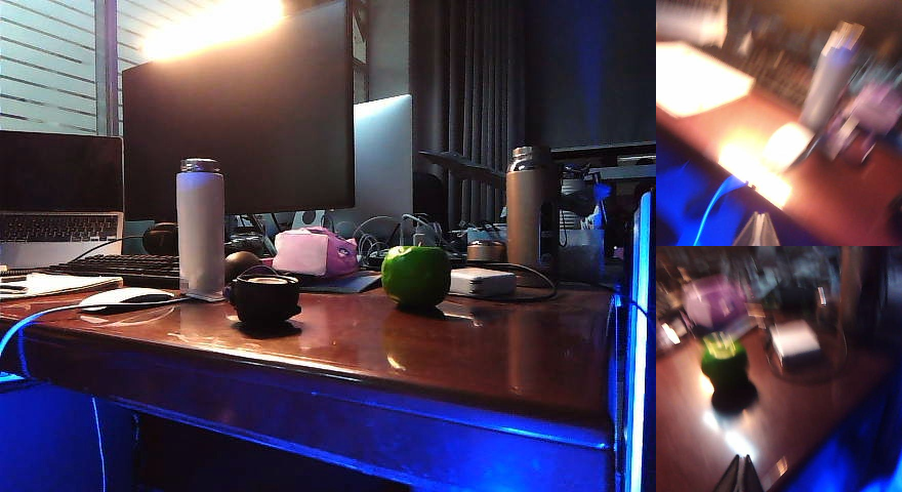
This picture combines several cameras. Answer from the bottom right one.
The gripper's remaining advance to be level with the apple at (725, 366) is 9.7 in.
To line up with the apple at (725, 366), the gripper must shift left.
